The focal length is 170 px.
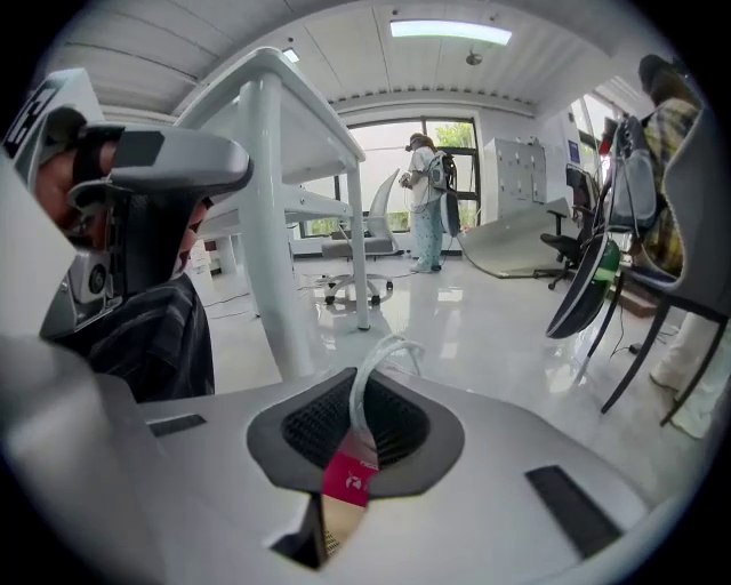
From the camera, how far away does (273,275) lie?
0.240 meters

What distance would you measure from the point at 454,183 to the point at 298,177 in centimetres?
153.5

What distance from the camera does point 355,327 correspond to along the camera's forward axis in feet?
2.884

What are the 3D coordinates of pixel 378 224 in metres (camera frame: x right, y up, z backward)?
(0.097, 0.363, -0.976)

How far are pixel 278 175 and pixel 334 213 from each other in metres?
0.259

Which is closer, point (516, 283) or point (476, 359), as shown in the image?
point (476, 359)

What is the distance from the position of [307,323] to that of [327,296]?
10.76 inches

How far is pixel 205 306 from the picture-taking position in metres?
1.219

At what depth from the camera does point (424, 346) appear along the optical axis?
69.4 centimetres

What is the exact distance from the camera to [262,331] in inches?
33.34

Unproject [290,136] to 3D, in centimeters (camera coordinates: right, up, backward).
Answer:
(-17.8, 37.4, -33.1)

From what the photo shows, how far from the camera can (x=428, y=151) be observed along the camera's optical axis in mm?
1392

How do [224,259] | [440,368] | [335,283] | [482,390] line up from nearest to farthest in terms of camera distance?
[482,390] → [440,368] → [335,283] → [224,259]

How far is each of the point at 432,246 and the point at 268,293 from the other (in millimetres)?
1708

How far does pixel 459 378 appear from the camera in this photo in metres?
0.504

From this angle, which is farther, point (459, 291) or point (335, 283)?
point (335, 283)

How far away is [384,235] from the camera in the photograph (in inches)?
41.61

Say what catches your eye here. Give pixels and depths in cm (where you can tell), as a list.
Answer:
- white table leg (280,230): 23.8 cm
- red label (351,479)
